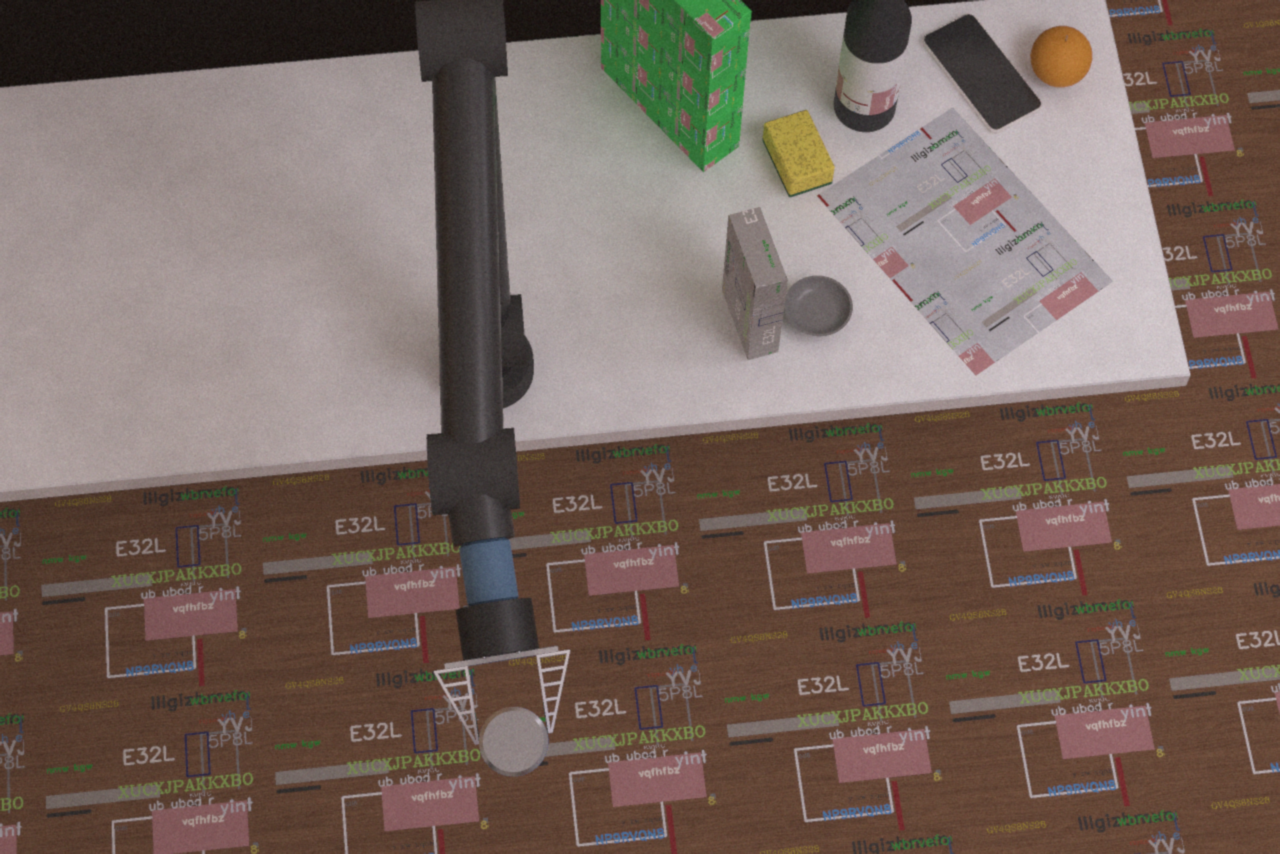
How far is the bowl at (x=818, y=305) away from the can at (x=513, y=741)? Roughly 0.79 m
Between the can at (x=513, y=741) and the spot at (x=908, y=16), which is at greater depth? The spot at (x=908, y=16)
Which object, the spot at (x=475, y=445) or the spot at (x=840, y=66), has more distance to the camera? The spot at (x=840, y=66)
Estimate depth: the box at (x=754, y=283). Roughly 2.95 m
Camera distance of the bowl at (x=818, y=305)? Roughly 3.13 m
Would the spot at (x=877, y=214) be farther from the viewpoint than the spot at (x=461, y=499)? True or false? True
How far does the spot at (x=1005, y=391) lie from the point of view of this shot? Roughly 3.09 m
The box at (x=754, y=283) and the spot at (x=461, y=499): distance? Roughly 0.50 m
